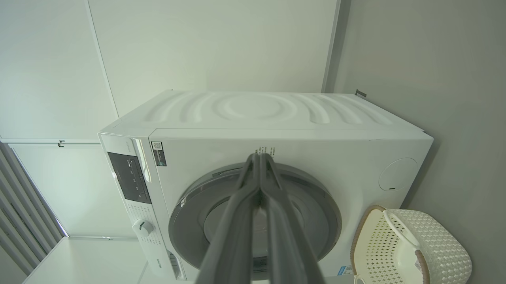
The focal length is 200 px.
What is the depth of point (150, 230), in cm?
56.6
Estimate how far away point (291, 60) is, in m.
0.941
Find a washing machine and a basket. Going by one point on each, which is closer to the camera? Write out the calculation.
Washing machine: at (346, 151), depth ≈ 42.9 cm
Basket: at (431, 258), depth ≈ 34.5 cm
Depths: 34.5 < 42.9
Closer: basket
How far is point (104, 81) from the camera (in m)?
1.027
